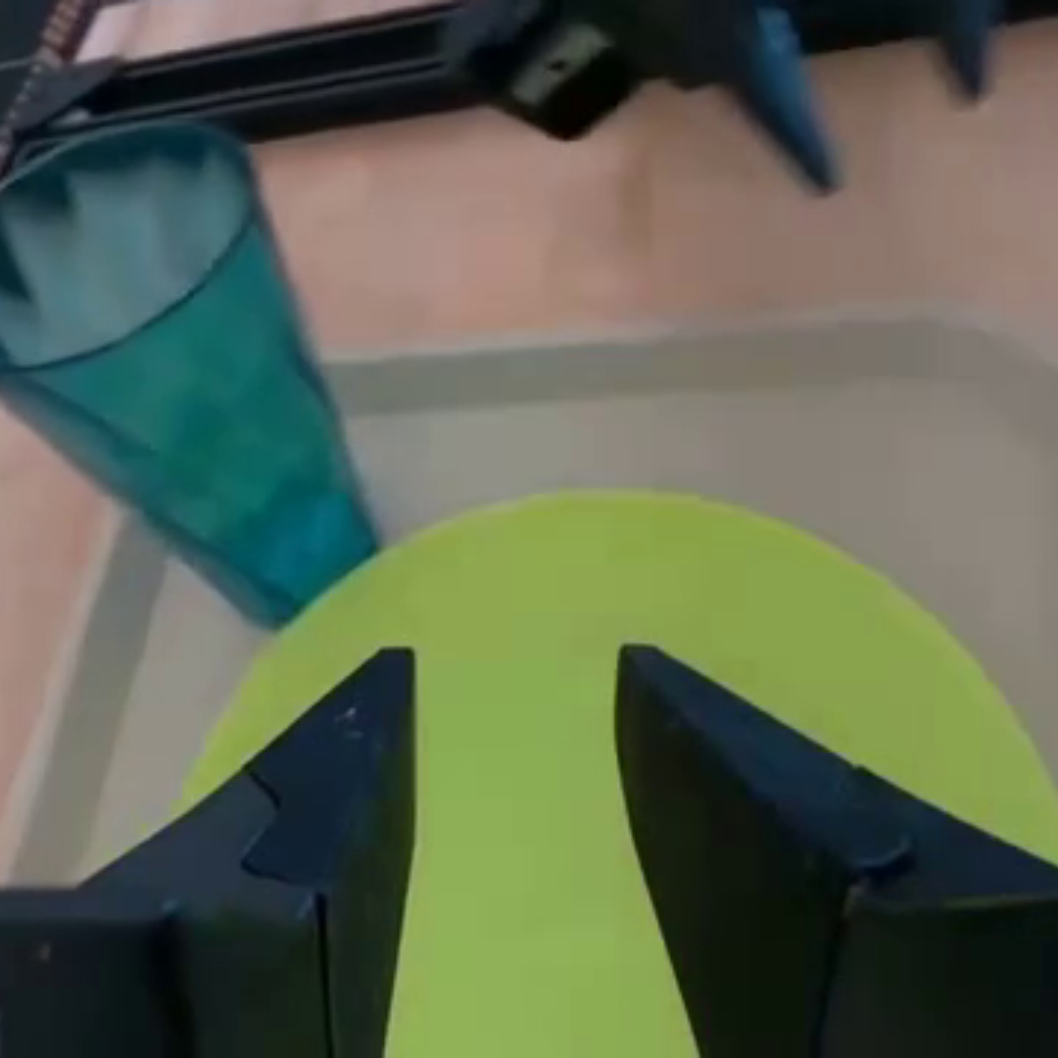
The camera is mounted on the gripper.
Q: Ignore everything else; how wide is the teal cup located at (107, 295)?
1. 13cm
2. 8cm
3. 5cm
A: 2.
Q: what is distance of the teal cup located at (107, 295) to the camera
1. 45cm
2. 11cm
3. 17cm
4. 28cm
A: 4.
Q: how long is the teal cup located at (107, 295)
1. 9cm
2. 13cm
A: 2.
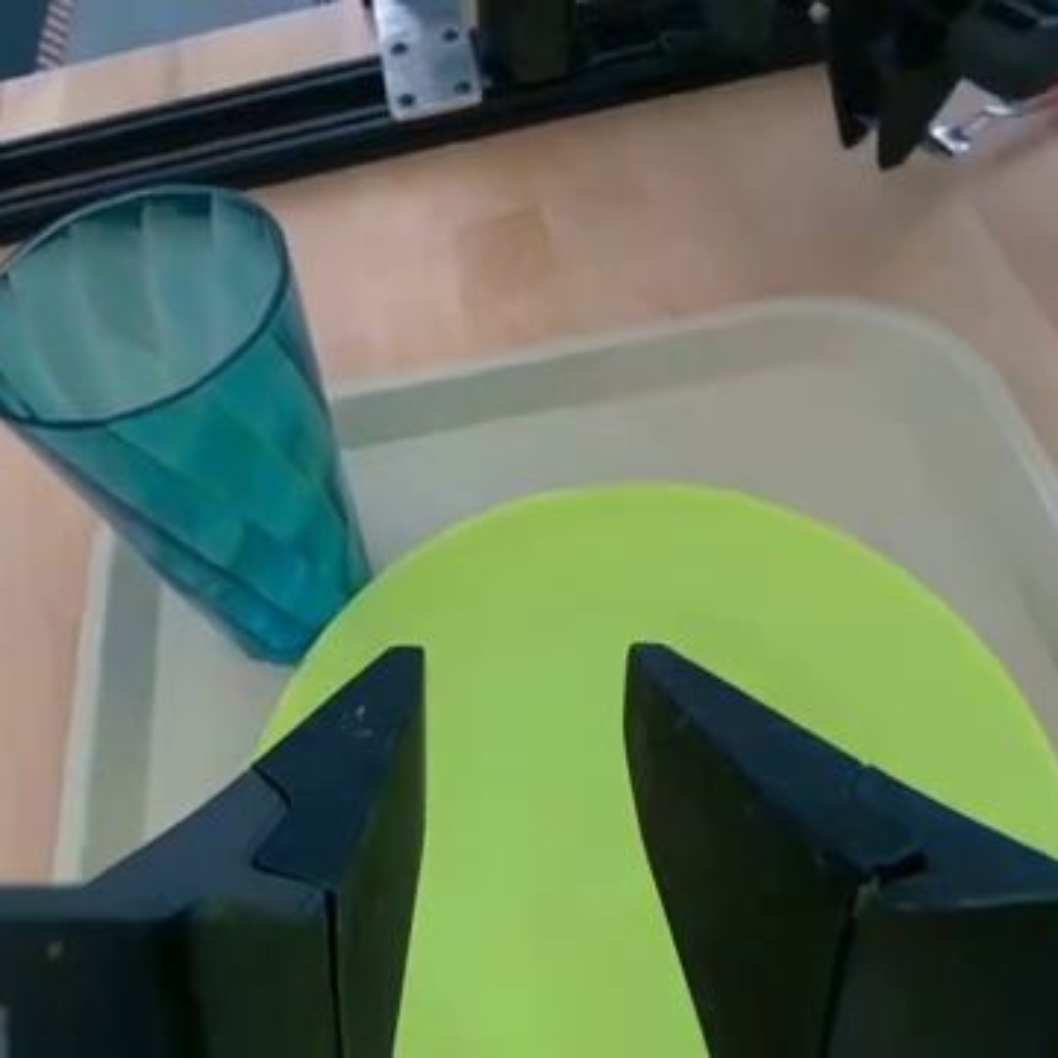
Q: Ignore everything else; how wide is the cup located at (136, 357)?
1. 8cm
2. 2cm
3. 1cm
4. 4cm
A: 1.
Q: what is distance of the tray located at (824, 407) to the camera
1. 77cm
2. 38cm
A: 2.
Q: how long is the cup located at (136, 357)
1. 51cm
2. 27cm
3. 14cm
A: 3.
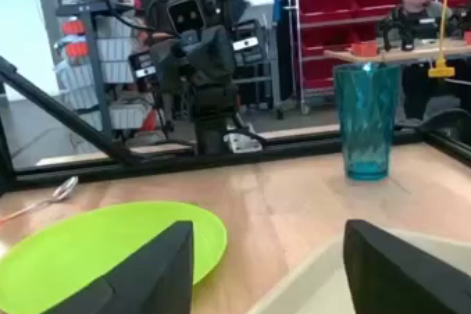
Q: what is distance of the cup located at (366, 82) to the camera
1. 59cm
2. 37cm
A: 1.
